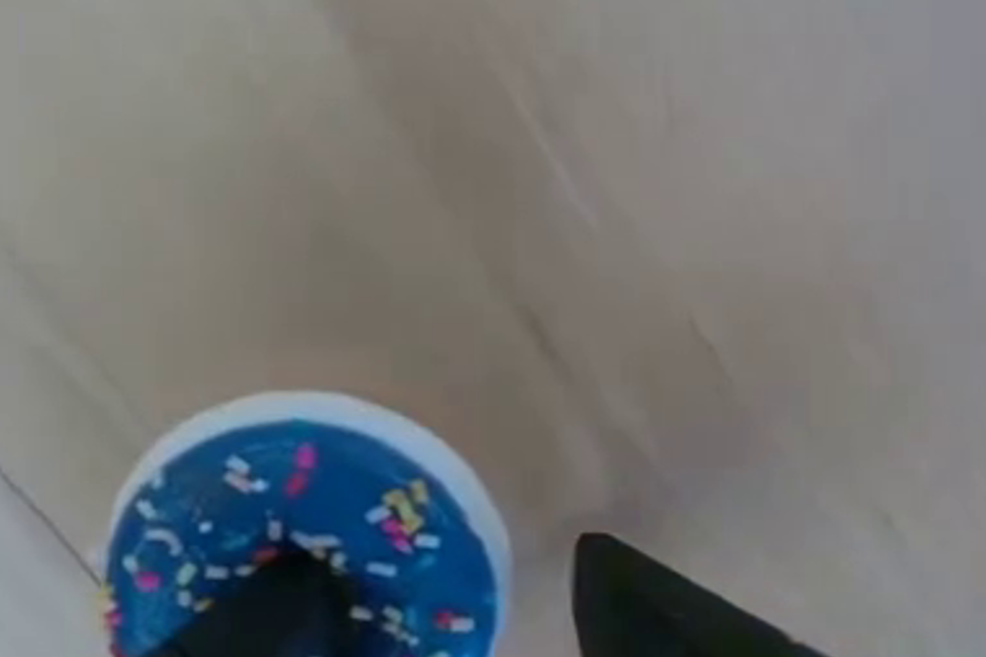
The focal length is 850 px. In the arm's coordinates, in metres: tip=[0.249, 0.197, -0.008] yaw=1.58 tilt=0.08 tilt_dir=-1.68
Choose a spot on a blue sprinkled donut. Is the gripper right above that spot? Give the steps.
Blue sprinkled donut: pixel (355, 510)
Spot straight below the gripper: (473, 583)
Error right in the image ≈ -0.013 m
Error up in the image ≈ 0.019 m
Image right, in the arm's axes = (cos(yaw), sin(yaw)) = (cos(1.58), sin(1.58)) = (-0.009, 1.000)
Image up, in the arm's axes = (-sin(yaw), cos(yaw)) = (-1.000, -0.009)
Move = error right × image right + error up × image up = -0.013 × (-0.009, 1.000) + 0.019 × (-1.000, -0.009) = (-0.019, -0.013) m
New position = tip + move = (0.249, 0.197) + (-0.019, -0.013) = (0.230, 0.184) m
Length of the move = √((-0.019)² + (-0.013)²) = 0.023 m
Lined up (within 0.02 m)? 0.023 ≥ 0.02, so no
